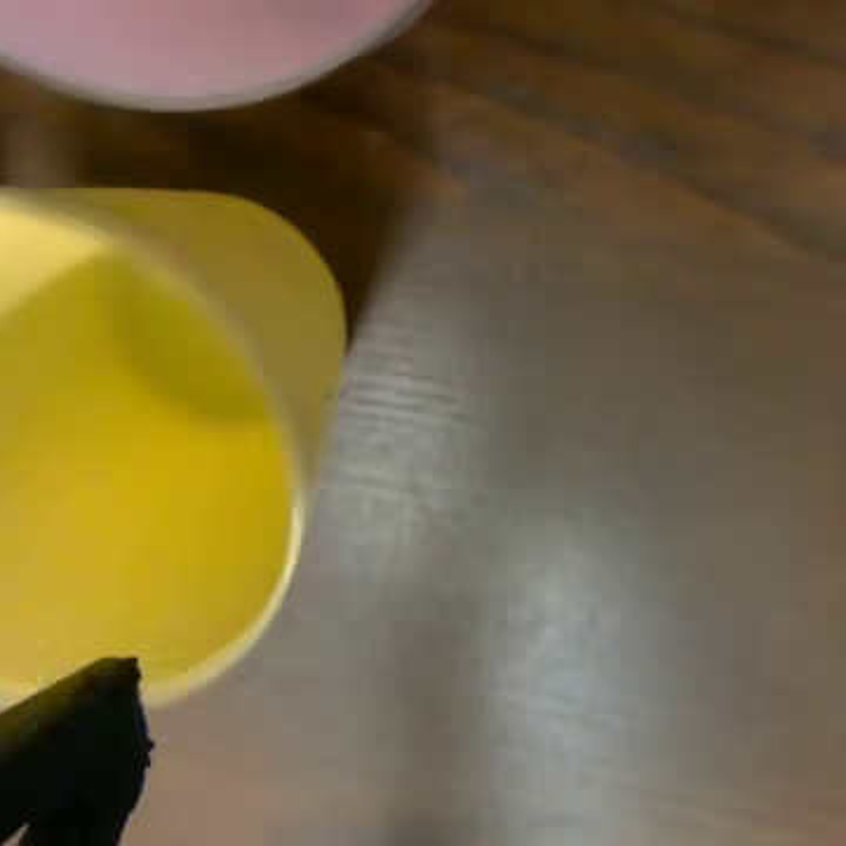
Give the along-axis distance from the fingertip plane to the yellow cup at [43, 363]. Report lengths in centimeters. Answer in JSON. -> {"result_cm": 6.5}
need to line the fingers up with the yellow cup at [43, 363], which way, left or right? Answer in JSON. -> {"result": "left"}
